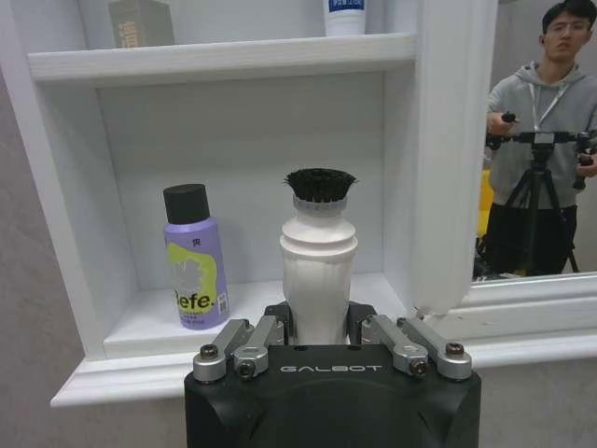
Prompt: Depth reading at pixel (x=221, y=55) in centimeters?
Response: roughly 25.3 centimeters

Prompt: Distance of the black cap at (x=187, y=203) from the lens in centimeters?
Response: roughly 29.5 centimeters

Prompt: Of the purple bottle at (x=193, y=257) and pixel (x=19, y=301), is the latter farther from the camera?
Response: yes

